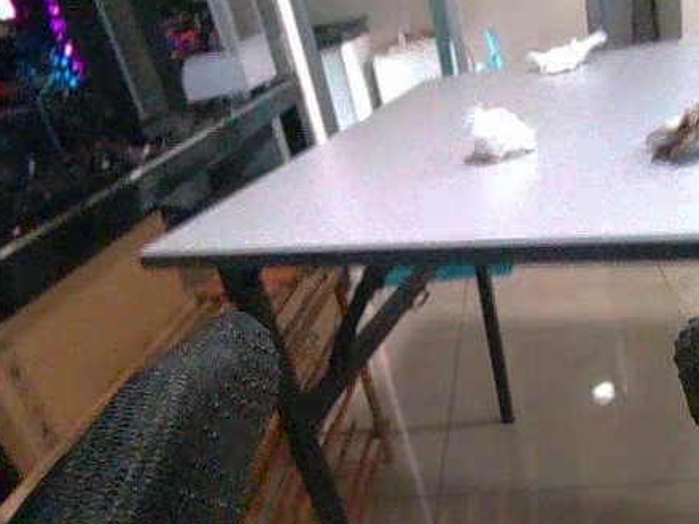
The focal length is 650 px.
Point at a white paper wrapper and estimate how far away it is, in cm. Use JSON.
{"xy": [499, 136], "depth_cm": 60.6}
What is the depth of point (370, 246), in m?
0.49
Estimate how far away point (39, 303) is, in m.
0.82
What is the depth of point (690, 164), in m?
0.49
